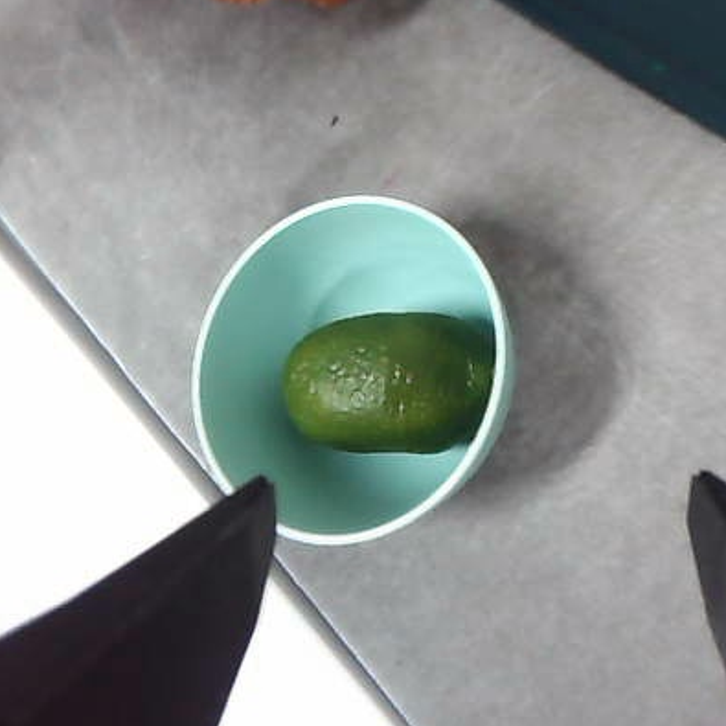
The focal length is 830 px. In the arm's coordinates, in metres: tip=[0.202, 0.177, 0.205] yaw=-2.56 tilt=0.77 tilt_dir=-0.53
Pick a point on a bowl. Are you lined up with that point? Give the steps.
Bowl: pixel (252, 335)
Spot straight below the gripper: (685, 538)
Error right in the image ≈ -0.152 m
Error up in the image ≈ 0.073 m
Image right, in the arm's axes = (cos(yaw), sin(yaw)) = (cos(-2.56), sin(-2.56)) = (-0.836, -0.549)
Image up, in the arm's axes = (-sin(yaw), cos(yaw)) = (0.549, -0.836)
Move = error right * image right + error up * image up = -0.152 * (-0.836, -0.549) + 0.073 * (0.549, -0.836) = (0.167, 0.022) m
Goal = tip + move = (0.202, 0.177) + (0.167, 0.022) = (0.369, 0.199) m
Distance to move = sqrt(0.167^2 + 0.022^2) = 0.168 m
Lined up (within 0.02 m)? 0.168 >= 0.02, so no
